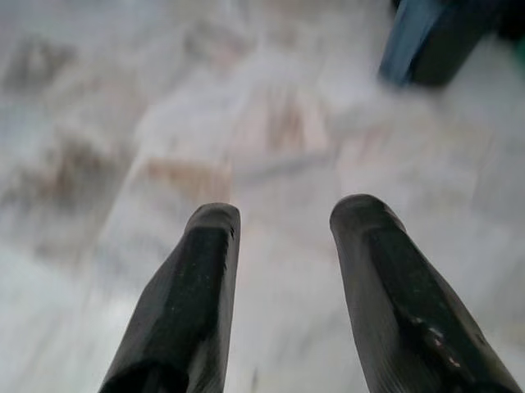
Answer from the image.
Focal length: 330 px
Operator: I'd like the real length of the brown stain located at <201, 183>, please.
(1) 0.06 m
(2) 0.54 m
(3) 0.12 m
(4) 0.26 m
Robot: 4
Operator: Along the viewing direction, how far away is the brown stain located at <201, 183>?
(1) 0.66 m
(2) 0.94 m
Robot: 2
